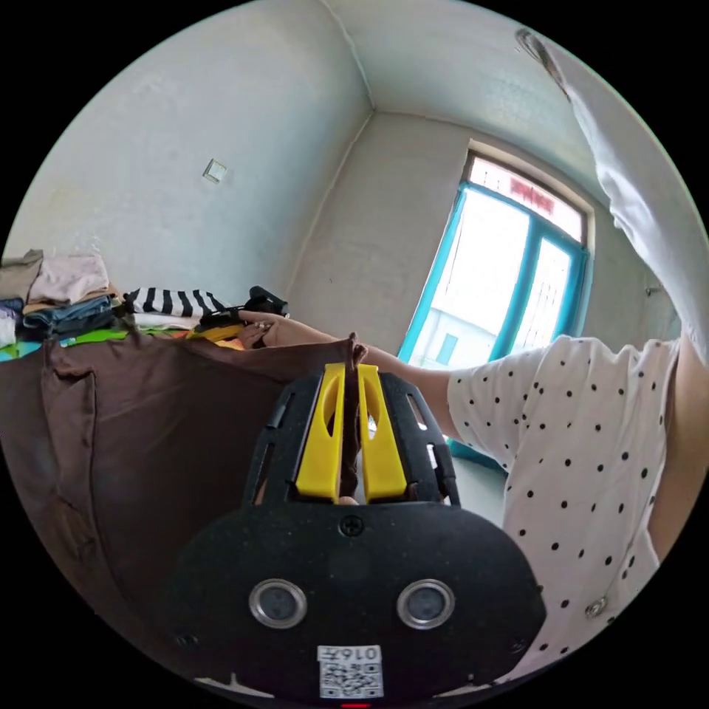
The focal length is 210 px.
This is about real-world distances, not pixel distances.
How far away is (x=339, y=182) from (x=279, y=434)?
2981 mm

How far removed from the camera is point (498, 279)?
2113 millimetres

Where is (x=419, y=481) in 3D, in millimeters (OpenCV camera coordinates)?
(21, 40, 61)

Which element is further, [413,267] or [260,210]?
[413,267]

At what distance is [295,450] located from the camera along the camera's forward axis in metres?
0.071

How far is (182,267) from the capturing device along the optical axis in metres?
1.030

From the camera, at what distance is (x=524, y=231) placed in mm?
1826

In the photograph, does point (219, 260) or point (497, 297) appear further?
point (497, 297)

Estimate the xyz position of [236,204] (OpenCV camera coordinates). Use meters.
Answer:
(-0.918, -1.195, 1.168)

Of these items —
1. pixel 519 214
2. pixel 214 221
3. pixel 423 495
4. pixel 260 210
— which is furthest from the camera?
pixel 519 214

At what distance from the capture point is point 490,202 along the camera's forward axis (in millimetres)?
1901

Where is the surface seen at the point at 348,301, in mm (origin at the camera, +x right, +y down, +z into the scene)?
(-94, -673, 2300)

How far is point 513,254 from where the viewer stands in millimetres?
1968

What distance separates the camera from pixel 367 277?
2229 mm

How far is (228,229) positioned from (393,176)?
2058mm

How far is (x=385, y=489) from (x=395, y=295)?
234.8 cm

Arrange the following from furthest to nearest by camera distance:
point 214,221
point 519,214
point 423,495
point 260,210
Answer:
point 519,214, point 260,210, point 214,221, point 423,495

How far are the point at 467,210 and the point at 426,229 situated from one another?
2.422ft

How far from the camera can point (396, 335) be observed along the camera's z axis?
2305 millimetres

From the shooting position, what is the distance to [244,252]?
149.3cm

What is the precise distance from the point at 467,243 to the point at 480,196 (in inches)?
29.87

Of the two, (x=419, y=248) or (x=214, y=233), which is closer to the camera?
(x=214, y=233)

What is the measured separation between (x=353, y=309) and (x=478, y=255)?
172.0 cm
